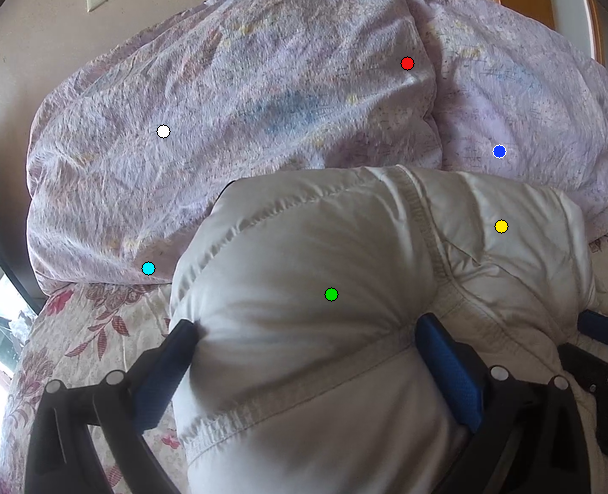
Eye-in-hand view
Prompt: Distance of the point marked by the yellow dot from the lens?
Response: Approx. 4.6 in

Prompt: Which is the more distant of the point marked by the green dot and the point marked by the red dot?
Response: The point marked by the red dot

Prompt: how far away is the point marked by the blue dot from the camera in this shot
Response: Approx. 8.1 in

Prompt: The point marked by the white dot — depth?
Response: Approx. 8.5 in

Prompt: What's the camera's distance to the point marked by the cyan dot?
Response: Approx. 9.3 in

